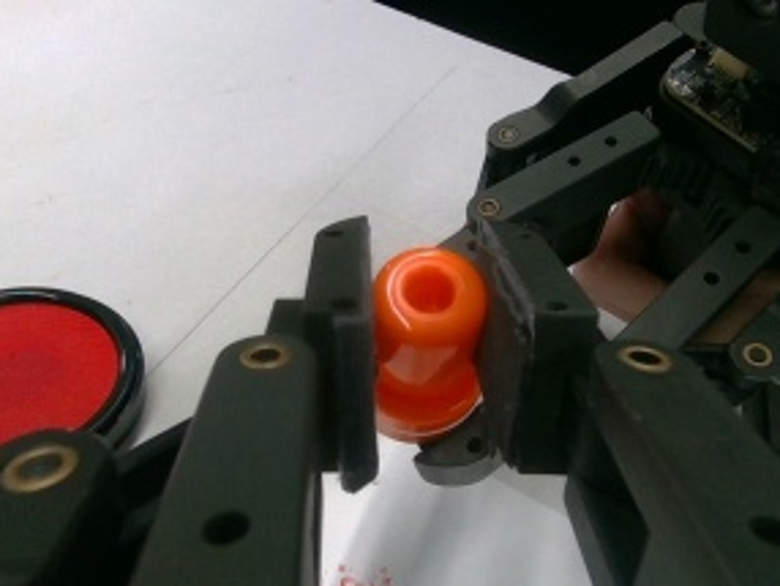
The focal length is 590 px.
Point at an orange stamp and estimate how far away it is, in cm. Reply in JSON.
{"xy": [426, 339], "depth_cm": 9.9}
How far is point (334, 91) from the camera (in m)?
0.346
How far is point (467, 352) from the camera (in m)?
0.105
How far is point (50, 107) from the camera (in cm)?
27.6
